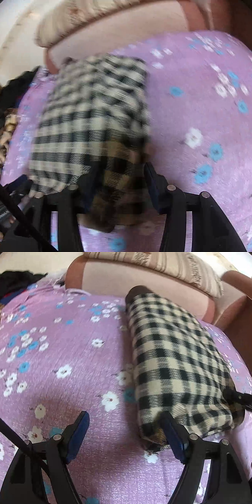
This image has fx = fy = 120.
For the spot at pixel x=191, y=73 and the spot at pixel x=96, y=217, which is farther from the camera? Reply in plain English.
The spot at pixel x=191, y=73, by depth.
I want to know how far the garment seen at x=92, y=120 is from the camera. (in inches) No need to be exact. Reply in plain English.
Somewhere near 5 in.
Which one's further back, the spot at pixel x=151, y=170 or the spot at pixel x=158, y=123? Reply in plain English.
The spot at pixel x=158, y=123.
